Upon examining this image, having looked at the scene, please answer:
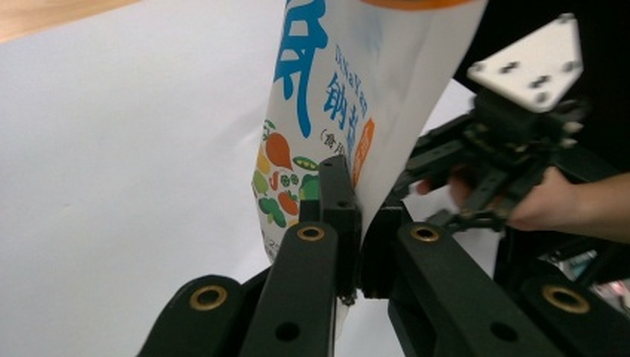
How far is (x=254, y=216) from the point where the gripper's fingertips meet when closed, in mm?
181

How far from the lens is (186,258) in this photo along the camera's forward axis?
0.788 ft

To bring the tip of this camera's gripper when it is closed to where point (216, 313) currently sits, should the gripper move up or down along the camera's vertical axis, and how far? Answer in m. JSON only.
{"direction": "down", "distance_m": 0.021}

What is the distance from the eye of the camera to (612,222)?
29.4cm

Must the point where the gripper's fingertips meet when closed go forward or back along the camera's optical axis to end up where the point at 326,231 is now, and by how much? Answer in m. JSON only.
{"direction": "back", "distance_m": 0.037}

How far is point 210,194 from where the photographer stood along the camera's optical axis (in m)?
0.276

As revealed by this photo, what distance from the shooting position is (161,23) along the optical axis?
0.371m

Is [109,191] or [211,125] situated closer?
[109,191]

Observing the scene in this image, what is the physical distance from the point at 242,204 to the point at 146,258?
0.278 ft

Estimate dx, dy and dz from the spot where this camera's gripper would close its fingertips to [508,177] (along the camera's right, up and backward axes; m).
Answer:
(0.127, 0.003, -0.115)

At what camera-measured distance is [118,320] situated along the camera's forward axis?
0.671 ft

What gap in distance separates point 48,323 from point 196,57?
11.04 inches

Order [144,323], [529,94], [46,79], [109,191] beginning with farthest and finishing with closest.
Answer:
[46,79], [109,191], [144,323], [529,94]

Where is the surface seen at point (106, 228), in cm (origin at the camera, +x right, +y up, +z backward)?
(-15.1, -3.6, -23.2)

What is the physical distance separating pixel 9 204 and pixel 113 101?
11.7cm

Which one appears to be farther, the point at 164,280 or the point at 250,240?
the point at 250,240

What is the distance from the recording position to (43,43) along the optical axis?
11.83 inches

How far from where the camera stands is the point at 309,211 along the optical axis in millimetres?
92

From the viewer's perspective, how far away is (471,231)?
36.4cm

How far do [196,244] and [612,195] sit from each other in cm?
36.9

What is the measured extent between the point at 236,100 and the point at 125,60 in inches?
4.54

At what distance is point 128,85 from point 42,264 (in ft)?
0.576

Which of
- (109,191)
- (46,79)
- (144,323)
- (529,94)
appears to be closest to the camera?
(529,94)

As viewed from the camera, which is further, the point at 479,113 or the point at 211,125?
the point at 211,125

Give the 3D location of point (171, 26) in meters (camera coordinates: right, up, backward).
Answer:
(-0.168, 0.178, -0.374)

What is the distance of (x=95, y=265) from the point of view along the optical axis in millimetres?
217

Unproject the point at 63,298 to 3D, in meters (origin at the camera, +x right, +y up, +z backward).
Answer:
(-0.158, -0.075, -0.201)
